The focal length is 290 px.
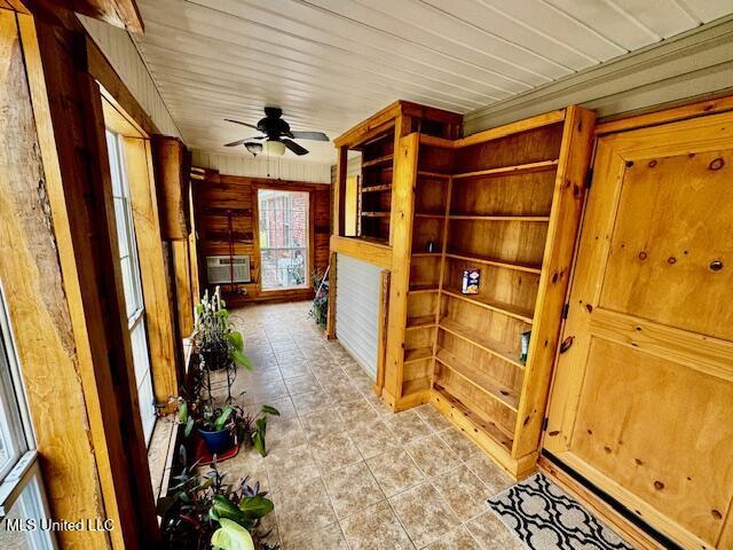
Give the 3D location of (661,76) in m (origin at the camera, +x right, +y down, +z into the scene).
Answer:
(1.43, -0.96, 1.41)

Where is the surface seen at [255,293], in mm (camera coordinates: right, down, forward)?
(-2121, 363, 5590)

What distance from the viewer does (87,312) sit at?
874 millimetres

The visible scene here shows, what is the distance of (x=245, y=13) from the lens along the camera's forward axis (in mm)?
1303

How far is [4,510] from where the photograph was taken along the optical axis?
71 cm

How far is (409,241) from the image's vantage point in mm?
2297

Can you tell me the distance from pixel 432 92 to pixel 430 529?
2.76 metres

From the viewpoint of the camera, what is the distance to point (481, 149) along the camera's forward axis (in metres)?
2.32

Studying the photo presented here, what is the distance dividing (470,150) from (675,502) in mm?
2472

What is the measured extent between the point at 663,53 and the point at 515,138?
0.77 m

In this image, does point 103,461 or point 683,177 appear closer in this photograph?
point 103,461

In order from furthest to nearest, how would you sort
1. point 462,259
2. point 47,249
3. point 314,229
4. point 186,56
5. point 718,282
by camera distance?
1. point 314,229
2. point 462,259
3. point 186,56
4. point 718,282
5. point 47,249

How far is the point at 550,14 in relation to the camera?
1.25 meters

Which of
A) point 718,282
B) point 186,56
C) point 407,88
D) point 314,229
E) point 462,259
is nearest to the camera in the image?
point 718,282

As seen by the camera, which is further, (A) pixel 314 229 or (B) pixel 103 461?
(A) pixel 314 229

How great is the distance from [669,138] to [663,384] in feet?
3.98

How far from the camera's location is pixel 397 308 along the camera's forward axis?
2496 mm

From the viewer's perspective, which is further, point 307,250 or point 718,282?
point 307,250

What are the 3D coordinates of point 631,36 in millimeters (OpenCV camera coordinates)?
(1247, -1123, 1369)

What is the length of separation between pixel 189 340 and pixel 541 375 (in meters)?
3.22

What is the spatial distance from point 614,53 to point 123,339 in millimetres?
2656

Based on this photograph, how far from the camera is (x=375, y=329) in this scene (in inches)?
119

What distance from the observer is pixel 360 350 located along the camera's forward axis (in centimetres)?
338
